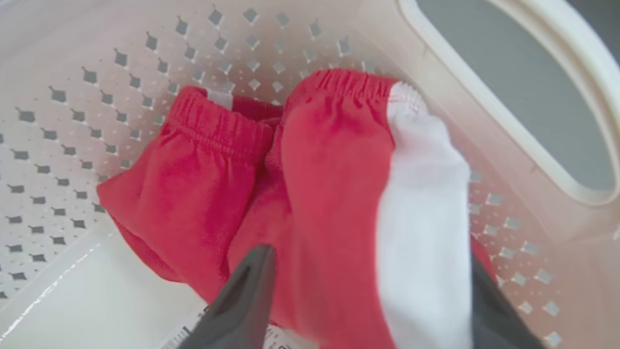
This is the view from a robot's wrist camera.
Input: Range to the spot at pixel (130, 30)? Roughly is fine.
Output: 15 cm.
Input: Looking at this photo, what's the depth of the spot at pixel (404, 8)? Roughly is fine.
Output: 13 cm.
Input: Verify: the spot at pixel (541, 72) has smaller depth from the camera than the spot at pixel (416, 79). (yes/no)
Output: No.
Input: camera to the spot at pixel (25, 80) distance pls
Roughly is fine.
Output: 15 cm.
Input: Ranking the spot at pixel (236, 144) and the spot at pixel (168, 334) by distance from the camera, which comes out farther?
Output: The spot at pixel (168, 334).
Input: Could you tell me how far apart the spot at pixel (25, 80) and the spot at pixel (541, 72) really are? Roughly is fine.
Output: 32 cm.
